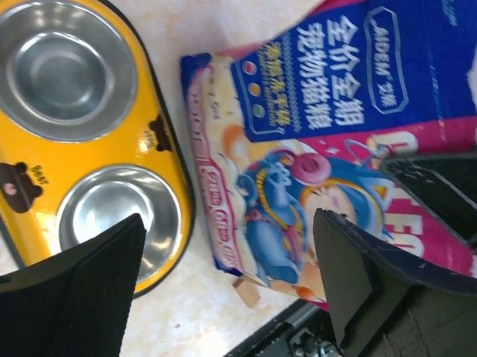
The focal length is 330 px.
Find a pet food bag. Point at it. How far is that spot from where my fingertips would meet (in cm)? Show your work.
Where the fingertips would meet: pixel (232, 218), depth ≈ 14.9 cm
Pet food bag: pixel (344, 94), depth ≈ 26.0 cm
Ahead = object depth - fingertip depth = 26.0 - 14.9 = 11.1 cm
Right of the fingertips ≈ 8.7 cm
Down from the fingertips ≈ -8.2 cm
Total distance = sqrt(ahead^2 + right^2 + down^2) = sqrt(11.1^2 + 8.7^2 + (-8.2)^2) = 16.3 cm
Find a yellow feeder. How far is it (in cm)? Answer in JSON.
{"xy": [44, 81], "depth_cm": 34.9}
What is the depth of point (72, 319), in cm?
7.9
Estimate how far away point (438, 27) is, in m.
0.211
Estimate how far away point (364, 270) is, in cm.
9.5
